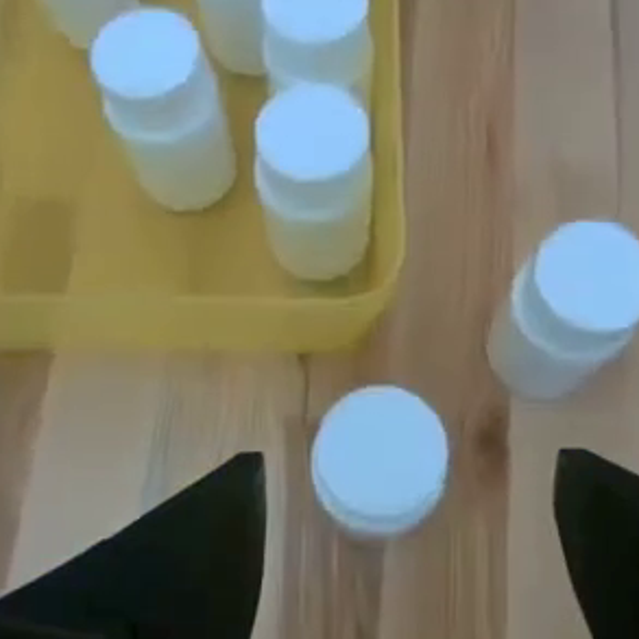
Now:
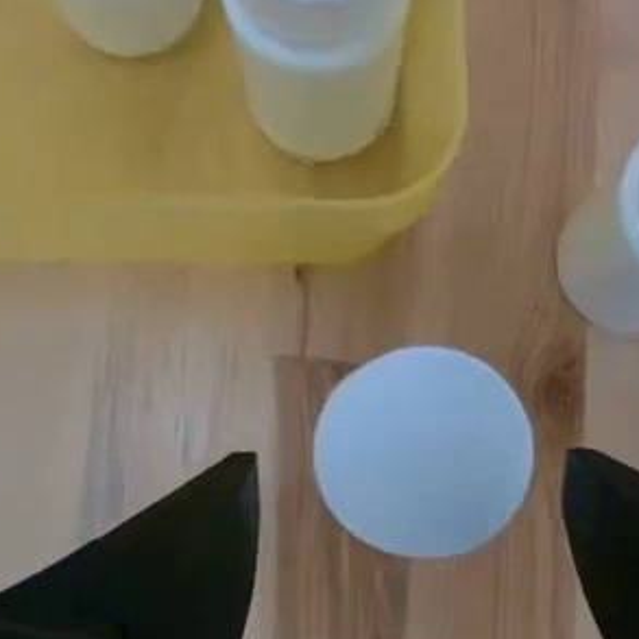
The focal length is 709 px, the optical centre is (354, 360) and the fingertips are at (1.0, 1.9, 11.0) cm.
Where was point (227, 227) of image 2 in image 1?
[254, 320]
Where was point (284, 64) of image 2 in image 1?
[291, 217]
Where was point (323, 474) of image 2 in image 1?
[319, 477]
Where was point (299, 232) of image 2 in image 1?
[297, 323]
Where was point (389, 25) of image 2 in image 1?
[360, 193]
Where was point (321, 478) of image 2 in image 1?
[317, 483]
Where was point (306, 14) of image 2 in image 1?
[304, 186]
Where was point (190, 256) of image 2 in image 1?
[223, 343]
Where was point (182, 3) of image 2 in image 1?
[222, 175]
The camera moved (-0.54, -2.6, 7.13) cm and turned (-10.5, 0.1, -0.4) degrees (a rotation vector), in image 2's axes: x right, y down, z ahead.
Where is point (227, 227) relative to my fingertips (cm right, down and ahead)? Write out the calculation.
Match in image 1: (254, 320)
Lens distortion: small
With the camera's turn undone = (254, 320) rotated by (10.5, -0.1, 0.4) degrees = (251, 186)
Shift in y = 186 - 227 = -41 px
Pixels from centre = 186 - 360 = -174 px
Depth = (focal length * move down - pixels from centre * move ahead) / shift = (709 * (-2.6) - (-174) * 7.13) / (-41) = (-1843.4 - (-1240.62)) / (-41) = -602.78 / (-41) = 14.7 cm
Right of the camera = (x - centre x) * depth / focal length = (227 - 354) * 14.7 / 709 = -2.6 cm
Down from the camera = (y - centre y) * depth / focal length = (227 - 360) * 14.7 / 709 = -2.8 cm
From the fingertips = (right, down, depth) - fingertips = (-2.6, -2.8, 14.7) - (1.0, 1.9, 11.0) = (-3.6, -4.7, 3.7) cm
Between the fingers? no
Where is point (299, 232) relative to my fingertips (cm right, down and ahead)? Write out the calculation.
Match in image 1: (297, 323)
Lens distortion: small
With the camera's turn undone = (297, 323) rotated by (10.5, -0.1, 0.4) degrees = (295, 190)
Shift in y = 190 - 232 = -42 px
Pixels from centre = 190 - 360 = -170 px
Depth = (focal length * move down - pixels from centre * move ahead) / shift = (709 * (-2.6) - (-170) * 7.13) / (-42) = (-1843.4 - (-1212.1)) / (-42) = -631.3 / (-42) = 15.0 cm
Right of the camera = (x - centre x) * depth / focal length = (299 - 354) * 15.0 / 709 = -1.2 cm
Down from the camera = (y - centre y) * depth / focal length = (232 - 360) * 15.0 / 709 = -2.7 cm
From the fingertips = (right, down, depth) - fingertips = (-1.2, -2.7, 15.0) - (1.0, 1.9, 11.0) = (-2.2, -4.6, 4.0) cm
Between the fingers? no
